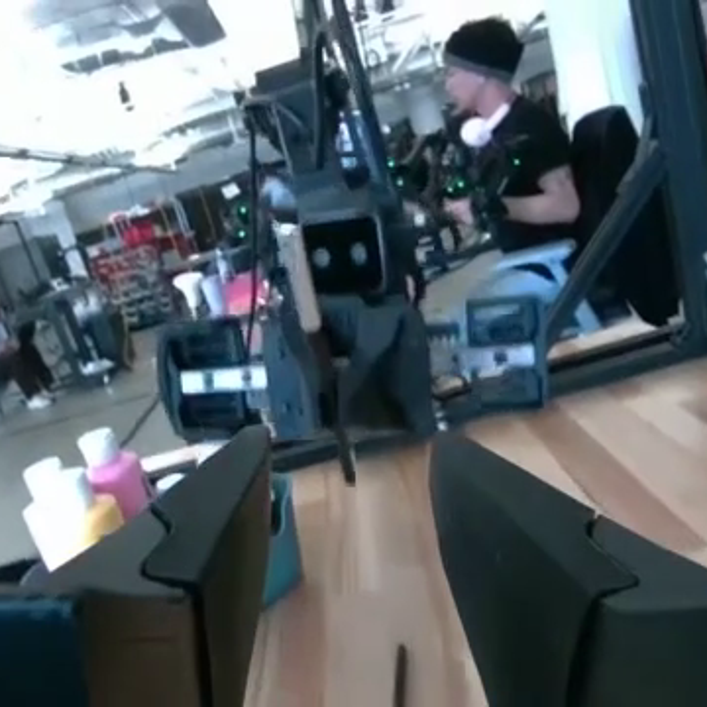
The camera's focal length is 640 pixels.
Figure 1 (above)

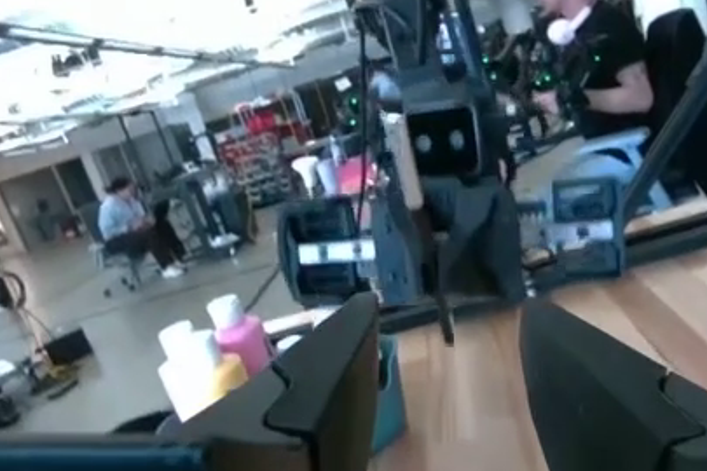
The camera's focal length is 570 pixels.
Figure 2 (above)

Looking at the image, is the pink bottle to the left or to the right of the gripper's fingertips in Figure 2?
left

